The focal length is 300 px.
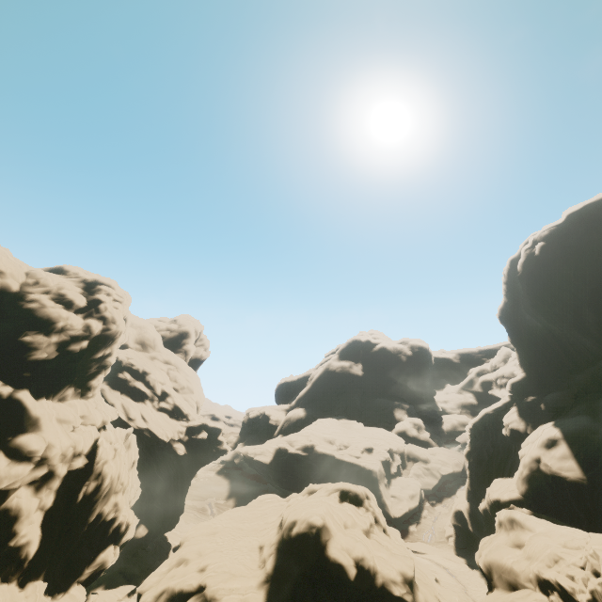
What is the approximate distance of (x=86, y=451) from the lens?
105ft

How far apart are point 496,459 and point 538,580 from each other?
25.8 meters

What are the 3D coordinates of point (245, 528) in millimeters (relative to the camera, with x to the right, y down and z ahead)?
(-6278, 25919, 34344)

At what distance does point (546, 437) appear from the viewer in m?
33.2

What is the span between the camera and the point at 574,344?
39.7 metres

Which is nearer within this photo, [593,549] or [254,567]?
[593,549]

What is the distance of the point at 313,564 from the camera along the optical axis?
78.8ft

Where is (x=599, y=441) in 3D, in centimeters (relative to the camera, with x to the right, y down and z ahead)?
(2894, 1363, 2917)

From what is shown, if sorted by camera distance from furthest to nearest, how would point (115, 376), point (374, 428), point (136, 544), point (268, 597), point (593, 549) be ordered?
1. point (374, 428)
2. point (115, 376)
3. point (136, 544)
4. point (268, 597)
5. point (593, 549)

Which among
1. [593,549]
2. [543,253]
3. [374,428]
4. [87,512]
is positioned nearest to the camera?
[593,549]

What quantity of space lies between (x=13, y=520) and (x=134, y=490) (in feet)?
67.0

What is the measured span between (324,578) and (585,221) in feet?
154

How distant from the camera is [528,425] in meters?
38.8

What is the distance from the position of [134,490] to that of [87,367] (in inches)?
799

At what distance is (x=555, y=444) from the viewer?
106ft

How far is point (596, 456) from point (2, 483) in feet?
175

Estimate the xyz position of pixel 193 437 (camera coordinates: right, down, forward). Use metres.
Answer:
(-20.12, 25.56, 56.22)

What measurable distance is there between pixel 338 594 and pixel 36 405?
32982 millimetres

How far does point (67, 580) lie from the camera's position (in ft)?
97.9

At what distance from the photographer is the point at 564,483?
2919 centimetres

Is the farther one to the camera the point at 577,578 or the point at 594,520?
the point at 594,520

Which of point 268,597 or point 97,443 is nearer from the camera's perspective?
point 268,597

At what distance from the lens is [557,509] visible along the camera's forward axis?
30609mm
